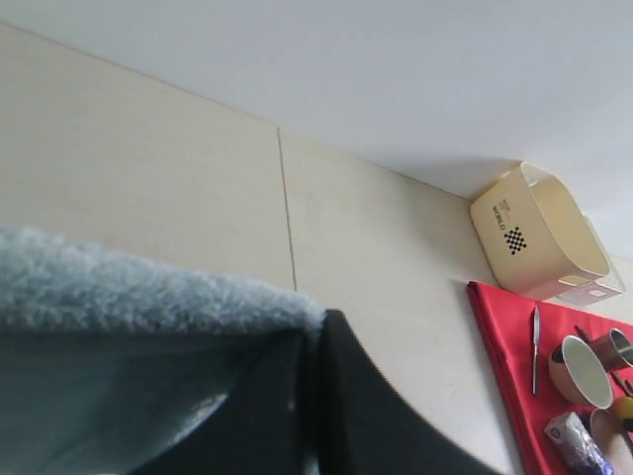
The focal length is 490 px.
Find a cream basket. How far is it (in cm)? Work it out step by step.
Position in the image: (530, 232)
Edges: (504, 172), (565, 293)
Apparent size = sqrt((565 - 504)**2 + (293 - 172)**2) = 136 px
Real size ~ 26.5 cm
Depth = focal length * real size / apparent size = 490 * 26.5 / 136 = 95.5 cm
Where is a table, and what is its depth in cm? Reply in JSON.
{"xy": [148, 148], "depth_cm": 64.1}
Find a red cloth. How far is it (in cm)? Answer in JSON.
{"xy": [499, 366], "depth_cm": 81.3}
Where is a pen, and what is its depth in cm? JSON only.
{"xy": [536, 345], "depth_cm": 90.6}
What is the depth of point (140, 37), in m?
0.66
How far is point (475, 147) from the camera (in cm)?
94.2
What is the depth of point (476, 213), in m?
1.04
